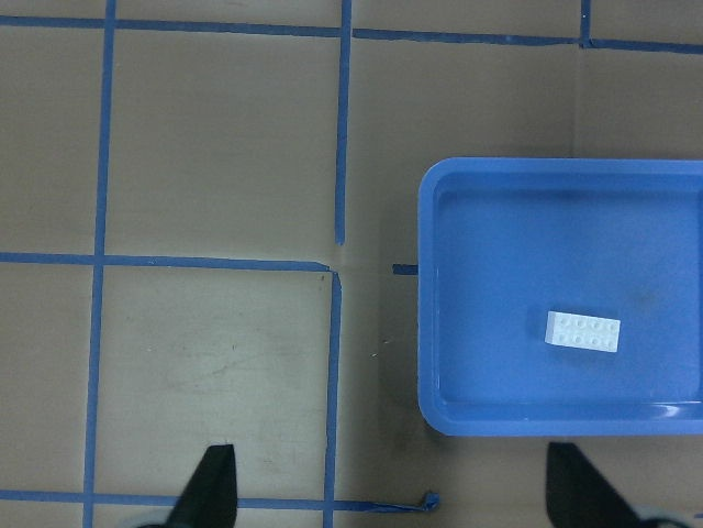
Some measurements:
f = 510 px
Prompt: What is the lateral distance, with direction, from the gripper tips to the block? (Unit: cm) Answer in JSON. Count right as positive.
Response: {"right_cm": 20.3}

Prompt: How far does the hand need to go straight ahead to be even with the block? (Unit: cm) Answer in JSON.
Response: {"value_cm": 33.4}

